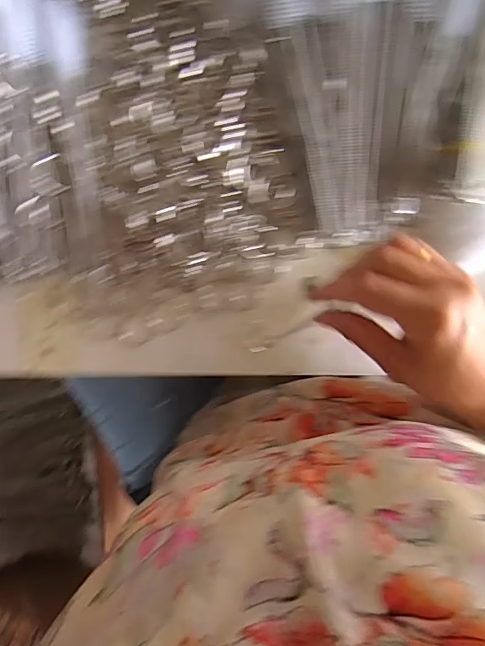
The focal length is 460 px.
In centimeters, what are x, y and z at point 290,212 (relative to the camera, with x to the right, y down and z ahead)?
(3.4, -7.9, 32.5)

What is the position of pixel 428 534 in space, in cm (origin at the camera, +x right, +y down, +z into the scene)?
(7.5, 8.6, 19.1)

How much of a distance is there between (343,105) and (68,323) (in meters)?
0.253

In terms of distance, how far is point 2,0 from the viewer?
28.6 centimetres

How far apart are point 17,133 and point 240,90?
0.159m

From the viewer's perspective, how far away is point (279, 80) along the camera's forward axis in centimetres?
30.6

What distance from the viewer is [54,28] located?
305 mm

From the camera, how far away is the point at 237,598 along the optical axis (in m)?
0.198

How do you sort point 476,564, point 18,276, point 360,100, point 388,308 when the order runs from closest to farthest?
point 476,564 → point 388,308 → point 360,100 → point 18,276

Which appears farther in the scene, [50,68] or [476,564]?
[50,68]

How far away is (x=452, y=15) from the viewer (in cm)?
28.4

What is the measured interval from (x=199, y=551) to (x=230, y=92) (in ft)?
0.929

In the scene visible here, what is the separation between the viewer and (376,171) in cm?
31.3

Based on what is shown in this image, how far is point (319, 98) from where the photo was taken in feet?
0.990

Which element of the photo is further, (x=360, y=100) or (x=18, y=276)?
(x=18, y=276)

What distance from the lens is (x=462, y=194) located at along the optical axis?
310 millimetres

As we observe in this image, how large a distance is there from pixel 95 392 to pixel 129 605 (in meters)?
0.257

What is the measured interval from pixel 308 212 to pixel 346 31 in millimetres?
113

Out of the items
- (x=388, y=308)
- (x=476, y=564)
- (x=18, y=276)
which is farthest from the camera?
(x=18, y=276)

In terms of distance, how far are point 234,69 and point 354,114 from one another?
8.7 centimetres

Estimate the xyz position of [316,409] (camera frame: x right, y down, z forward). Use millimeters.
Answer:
(51, 59, 318)

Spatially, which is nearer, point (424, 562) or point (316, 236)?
point (424, 562)

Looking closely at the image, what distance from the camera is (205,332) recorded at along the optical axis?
13.92 inches
